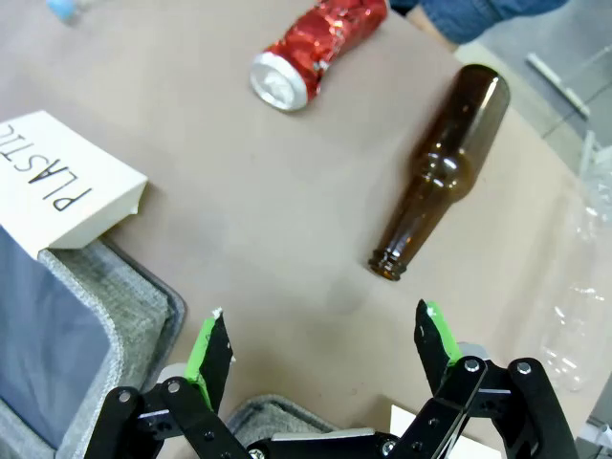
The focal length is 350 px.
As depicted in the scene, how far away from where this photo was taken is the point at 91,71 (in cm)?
20.6

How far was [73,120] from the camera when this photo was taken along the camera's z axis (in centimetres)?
20.3

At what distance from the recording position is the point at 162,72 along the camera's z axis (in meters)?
0.210

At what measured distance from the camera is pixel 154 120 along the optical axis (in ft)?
0.680

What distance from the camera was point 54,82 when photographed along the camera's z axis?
203 mm

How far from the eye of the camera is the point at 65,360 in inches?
7.75

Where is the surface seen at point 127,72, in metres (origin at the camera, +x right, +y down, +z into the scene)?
(-0.123, -0.120, 0.208)

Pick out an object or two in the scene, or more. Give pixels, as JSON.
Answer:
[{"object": "red can", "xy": [316, 49]}]

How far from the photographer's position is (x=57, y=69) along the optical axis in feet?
0.668

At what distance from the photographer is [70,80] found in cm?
20.4

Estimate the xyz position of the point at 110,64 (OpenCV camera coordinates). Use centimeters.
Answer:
(-13.9, -12.9, 20.8)
